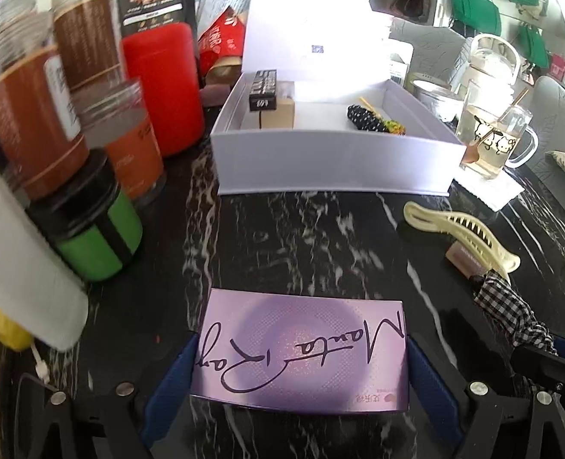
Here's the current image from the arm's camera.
Question: Report the depth value at the open white box @ (x=335, y=162).
Options: 41.0 cm | 20.9 cm
Answer: 20.9 cm

Question: What's the depth of the red canister @ (x=159, y=93) in this frame?
Options: 2.3 cm | 22.2 cm | 4.8 cm | 10.4 cm
Answer: 22.2 cm

Question: How far from the camera would you say the flat purple box @ (x=300, y=356) is?
Options: 18.9 cm | 4.7 cm | 9.5 cm
Answer: 9.5 cm

